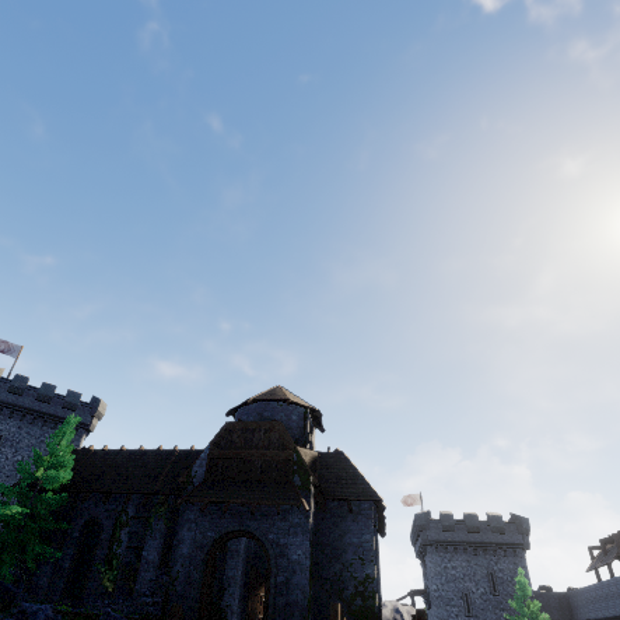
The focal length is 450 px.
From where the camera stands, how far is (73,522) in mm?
24275

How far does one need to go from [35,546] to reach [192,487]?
8288 millimetres

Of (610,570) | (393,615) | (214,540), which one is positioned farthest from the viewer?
(610,570)

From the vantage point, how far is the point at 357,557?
21888mm

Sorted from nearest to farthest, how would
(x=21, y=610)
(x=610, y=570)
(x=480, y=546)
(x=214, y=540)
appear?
1. (x=21, y=610)
2. (x=214, y=540)
3. (x=610, y=570)
4. (x=480, y=546)

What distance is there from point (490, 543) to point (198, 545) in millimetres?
40876

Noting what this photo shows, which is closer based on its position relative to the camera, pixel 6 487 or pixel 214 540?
pixel 214 540

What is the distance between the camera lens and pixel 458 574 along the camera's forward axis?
159ft

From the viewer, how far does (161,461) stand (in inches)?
1059

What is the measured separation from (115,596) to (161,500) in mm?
4899

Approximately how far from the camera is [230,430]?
2349cm

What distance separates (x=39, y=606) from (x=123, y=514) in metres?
8.45

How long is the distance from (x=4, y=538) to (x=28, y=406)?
23.3 meters

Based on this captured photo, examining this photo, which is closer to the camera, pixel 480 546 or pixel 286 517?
pixel 286 517

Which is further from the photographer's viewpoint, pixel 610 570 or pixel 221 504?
pixel 610 570

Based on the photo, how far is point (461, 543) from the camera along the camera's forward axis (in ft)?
163

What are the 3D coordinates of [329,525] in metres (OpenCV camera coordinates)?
(0.88, 11.34, 22.89)

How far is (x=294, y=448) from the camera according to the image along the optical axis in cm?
2242

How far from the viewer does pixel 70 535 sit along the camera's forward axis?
23.9m

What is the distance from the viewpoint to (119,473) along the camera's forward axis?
85.4ft

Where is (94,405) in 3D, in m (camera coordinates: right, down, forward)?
(-22.42, 10.37, 44.36)

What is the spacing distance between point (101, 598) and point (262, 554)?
1124 cm

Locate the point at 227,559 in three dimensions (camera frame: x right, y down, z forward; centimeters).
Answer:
(-524, 1575, 2706)
